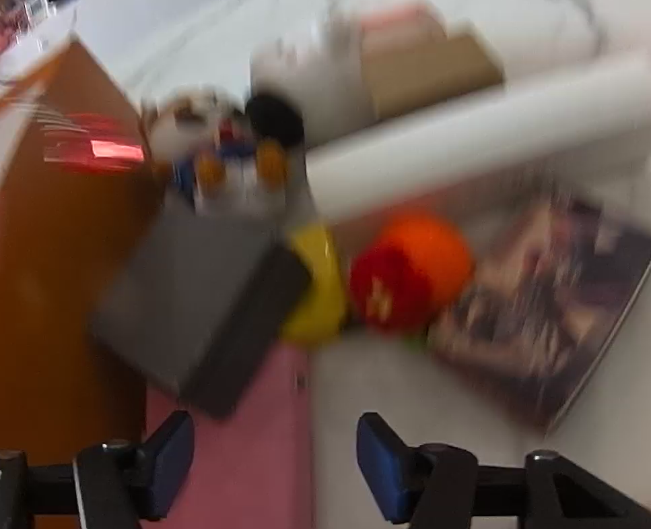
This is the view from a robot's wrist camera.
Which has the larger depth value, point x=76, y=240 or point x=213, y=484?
Point x=76, y=240
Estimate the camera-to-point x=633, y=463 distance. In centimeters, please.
14.3 centimetres
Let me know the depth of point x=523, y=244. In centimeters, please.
18.0 centimetres
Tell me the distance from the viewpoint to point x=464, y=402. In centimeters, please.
18.0 centimetres
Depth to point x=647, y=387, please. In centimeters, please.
15.5 centimetres
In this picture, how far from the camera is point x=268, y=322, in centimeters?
19.5 centimetres
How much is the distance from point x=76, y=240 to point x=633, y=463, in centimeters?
25.0 centimetres
